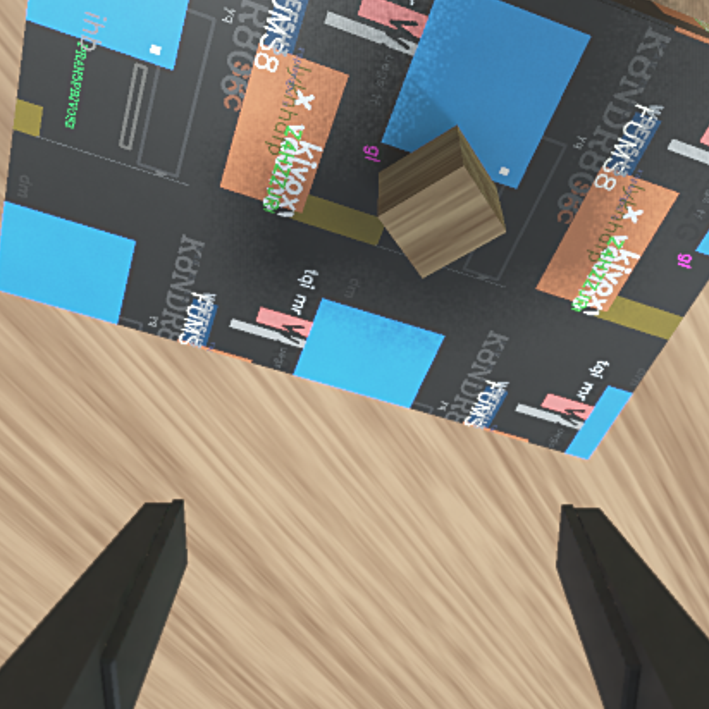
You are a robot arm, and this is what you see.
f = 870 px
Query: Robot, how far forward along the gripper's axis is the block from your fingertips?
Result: ~106 mm
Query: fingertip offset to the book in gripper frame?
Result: 14 mm left, 68 mm up and 128 mm forward
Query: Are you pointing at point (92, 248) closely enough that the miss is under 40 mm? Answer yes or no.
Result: no
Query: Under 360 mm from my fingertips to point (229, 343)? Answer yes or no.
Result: yes
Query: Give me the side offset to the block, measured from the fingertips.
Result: 17 mm right
